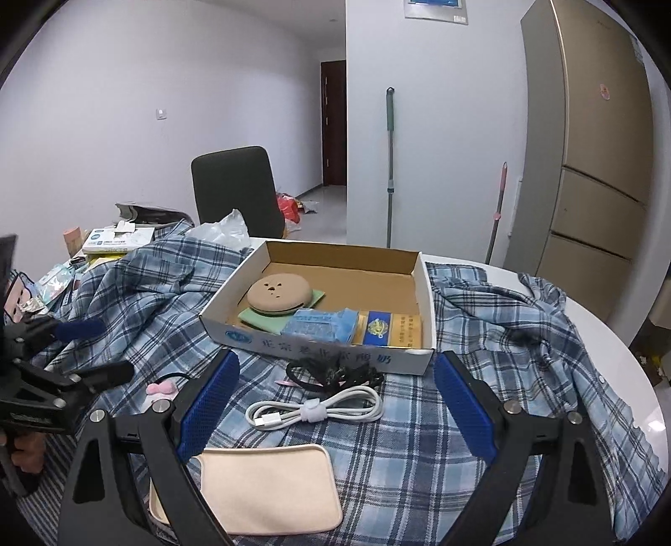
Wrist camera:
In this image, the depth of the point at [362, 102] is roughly 43 in.
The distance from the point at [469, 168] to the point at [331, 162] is 126 in.
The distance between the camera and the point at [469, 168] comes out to 43 in.
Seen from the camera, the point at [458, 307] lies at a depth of 13 in.
